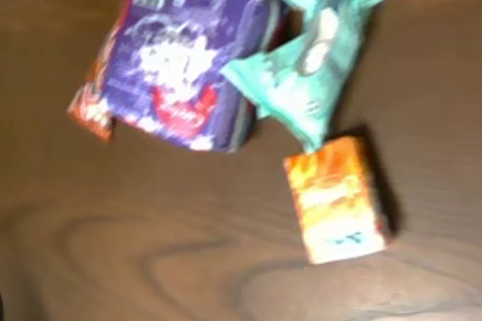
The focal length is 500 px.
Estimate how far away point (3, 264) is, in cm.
55.4
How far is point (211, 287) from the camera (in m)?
0.407
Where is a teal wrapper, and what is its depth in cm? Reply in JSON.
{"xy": [292, 78], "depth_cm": 32.9}
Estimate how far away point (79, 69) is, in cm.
50.9
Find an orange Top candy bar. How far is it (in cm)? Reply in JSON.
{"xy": [343, 220], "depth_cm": 32.3}
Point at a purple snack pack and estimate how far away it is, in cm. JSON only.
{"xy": [202, 20], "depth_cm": 35.7}
